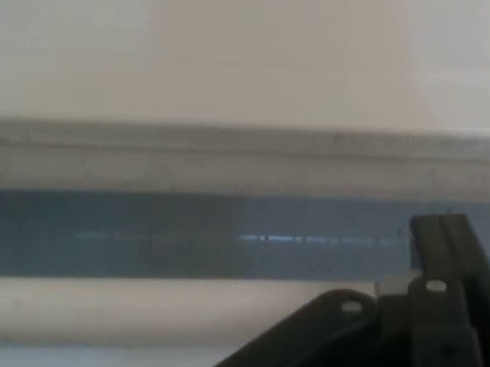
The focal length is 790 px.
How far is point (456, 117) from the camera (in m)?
0.231
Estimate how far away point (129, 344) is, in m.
0.213
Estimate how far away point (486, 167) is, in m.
0.245
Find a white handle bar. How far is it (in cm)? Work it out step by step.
Location: (81, 310)
Opposite edges: (128, 345), (129, 280)
Size in the image = √((129 − 128)² + (345 − 280)²) = 65 px
Actual size ≈ 1.7 cm
Distance = focal length × actual size ÷ size in the image = 790 × 1.7 ÷ 65 = 20.7 cm
